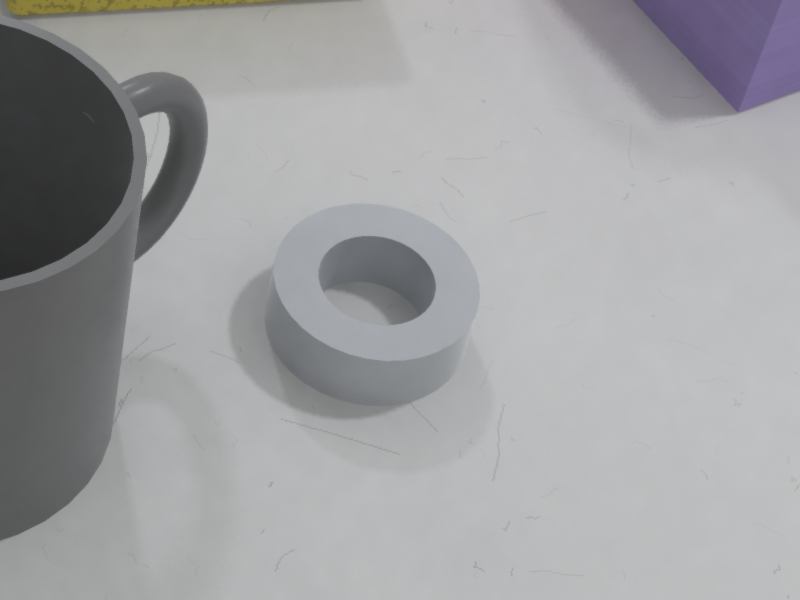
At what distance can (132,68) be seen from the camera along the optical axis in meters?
0.68

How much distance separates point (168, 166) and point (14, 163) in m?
0.04

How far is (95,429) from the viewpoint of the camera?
559 mm

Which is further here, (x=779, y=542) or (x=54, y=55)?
(x=779, y=542)

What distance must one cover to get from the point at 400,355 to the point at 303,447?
0.04 meters

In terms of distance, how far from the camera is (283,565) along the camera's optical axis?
22.39 inches

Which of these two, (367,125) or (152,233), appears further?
(367,125)

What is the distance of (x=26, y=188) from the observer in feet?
1.90

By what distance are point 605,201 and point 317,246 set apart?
102 mm

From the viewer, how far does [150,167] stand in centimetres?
65.1

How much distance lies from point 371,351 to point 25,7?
16.7cm

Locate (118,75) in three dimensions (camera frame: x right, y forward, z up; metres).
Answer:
(-0.083, 0.673, 0.066)

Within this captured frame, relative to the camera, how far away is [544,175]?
0.68 meters

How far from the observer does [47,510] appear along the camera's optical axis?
22.14 inches

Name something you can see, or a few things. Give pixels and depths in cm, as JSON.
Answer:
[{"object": "mug", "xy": [83, 294], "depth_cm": 50.8}]

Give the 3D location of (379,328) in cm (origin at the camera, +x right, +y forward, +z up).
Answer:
(-0.5, 60.0, -0.8)

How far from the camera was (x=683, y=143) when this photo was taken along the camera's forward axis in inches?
27.43
